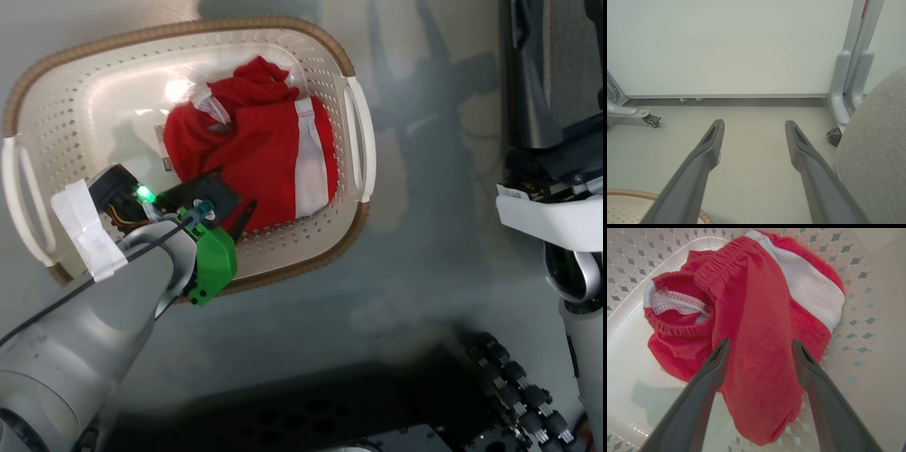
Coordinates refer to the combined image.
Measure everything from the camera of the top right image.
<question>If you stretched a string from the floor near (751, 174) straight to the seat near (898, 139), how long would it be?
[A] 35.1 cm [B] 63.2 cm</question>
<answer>A</answer>
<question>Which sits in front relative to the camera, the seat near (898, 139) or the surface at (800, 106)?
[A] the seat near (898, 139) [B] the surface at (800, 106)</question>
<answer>A</answer>
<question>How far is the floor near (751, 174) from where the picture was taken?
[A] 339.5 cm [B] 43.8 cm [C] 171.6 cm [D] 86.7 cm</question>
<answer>B</answer>
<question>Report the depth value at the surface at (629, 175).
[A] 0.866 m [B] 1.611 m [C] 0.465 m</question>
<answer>C</answer>
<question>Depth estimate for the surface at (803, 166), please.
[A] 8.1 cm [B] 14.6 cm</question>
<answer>A</answer>
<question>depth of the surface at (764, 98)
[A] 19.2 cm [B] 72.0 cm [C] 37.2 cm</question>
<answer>B</answer>
